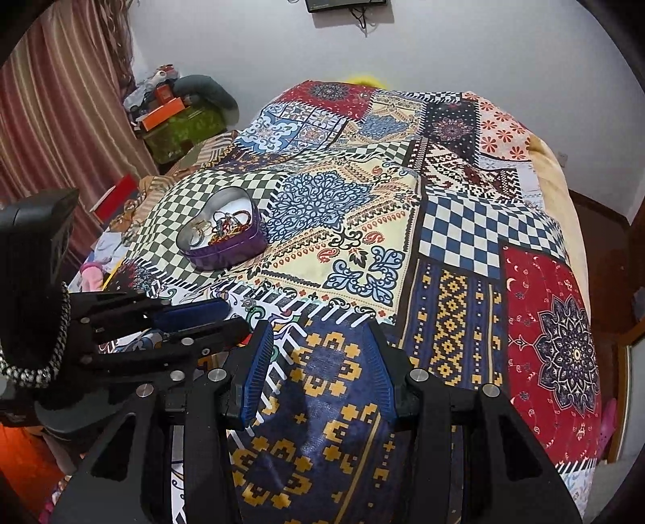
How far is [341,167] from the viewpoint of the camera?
31.0 centimetres

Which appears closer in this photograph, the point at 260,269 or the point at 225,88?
the point at 260,269

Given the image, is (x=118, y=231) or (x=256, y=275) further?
(x=118, y=231)

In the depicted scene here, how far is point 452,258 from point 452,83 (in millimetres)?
1269

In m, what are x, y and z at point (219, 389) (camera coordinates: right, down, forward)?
(-0.031, 0.040, 0.070)

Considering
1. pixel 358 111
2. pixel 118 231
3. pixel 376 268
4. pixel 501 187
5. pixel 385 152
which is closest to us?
pixel 376 268

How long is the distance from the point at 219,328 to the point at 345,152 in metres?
0.297

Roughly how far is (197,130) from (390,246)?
1.642m

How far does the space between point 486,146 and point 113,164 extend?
6.652ft

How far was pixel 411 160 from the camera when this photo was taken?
0.325 meters

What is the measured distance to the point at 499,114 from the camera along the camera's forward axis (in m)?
0.388

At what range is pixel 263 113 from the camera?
515 millimetres

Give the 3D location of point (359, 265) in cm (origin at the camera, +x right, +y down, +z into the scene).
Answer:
(3.4, -0.1, 18.6)

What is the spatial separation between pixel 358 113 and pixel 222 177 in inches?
15.52

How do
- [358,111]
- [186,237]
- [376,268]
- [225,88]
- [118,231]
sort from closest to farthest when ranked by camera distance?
1. [376,268]
2. [186,237]
3. [358,111]
4. [118,231]
5. [225,88]

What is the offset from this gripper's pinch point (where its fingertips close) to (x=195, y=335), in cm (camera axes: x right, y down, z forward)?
(-7.2, 0.4, 0.3)

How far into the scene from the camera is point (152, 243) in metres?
0.279

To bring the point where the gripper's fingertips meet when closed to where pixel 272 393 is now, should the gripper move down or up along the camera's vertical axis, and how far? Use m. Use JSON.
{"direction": "down", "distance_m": 0.038}

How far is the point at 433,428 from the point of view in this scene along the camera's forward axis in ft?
0.168

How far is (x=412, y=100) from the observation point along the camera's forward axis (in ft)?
1.684

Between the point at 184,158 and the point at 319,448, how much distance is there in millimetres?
1288

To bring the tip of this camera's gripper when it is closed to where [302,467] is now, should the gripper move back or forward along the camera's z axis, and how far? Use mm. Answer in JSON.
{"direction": "back", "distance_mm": 34}

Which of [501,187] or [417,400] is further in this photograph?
[501,187]

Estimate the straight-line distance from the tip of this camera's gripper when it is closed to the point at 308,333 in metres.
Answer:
0.026

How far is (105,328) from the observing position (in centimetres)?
11.4

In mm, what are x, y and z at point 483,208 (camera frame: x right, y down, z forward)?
(179, -61, 214)

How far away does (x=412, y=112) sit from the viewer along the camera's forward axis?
511 millimetres
